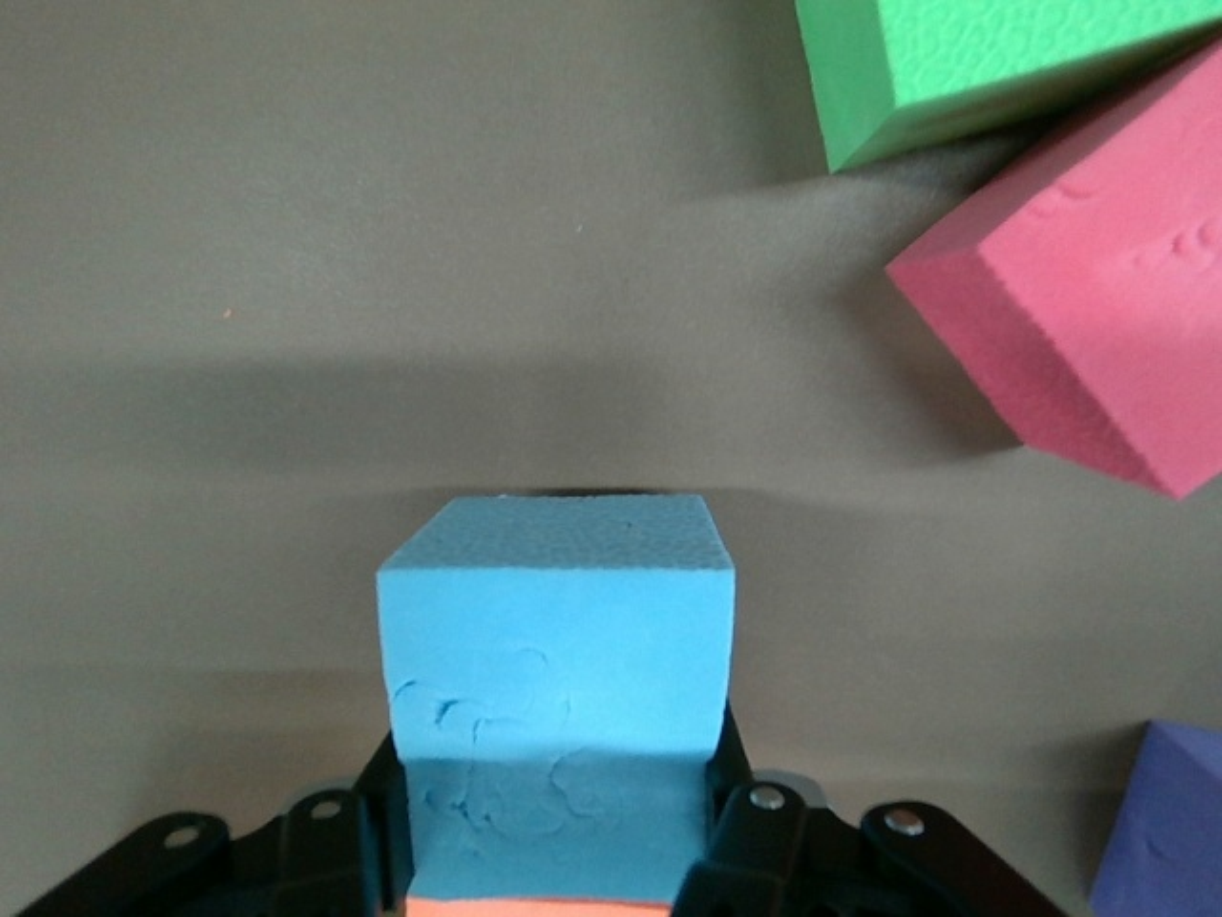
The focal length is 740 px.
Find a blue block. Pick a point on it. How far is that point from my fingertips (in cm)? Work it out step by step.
Where the fingertips would meet: pixel (566, 730), depth: about 16.4 cm
Blue block: pixel (558, 629), depth: about 12.2 cm
Forward = object depth - fingertip depth = 12.2 - 16.4 = -4.2 cm
Right of the fingertips: about 0.1 cm
Down from the fingertips: about -3.2 cm
Total distance = sqrt(forward^2 + right^2 + down^2) = sqrt((-4.2)^2 + 0.1^2 + (-3.2)^2) = 5.3 cm
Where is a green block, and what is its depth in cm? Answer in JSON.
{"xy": [909, 75], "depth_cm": 12.1}
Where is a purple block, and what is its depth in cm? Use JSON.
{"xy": [1159, 870], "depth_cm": 18.8}
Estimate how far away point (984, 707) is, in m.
0.205
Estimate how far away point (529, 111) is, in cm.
18.6
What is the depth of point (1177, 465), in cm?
13.1
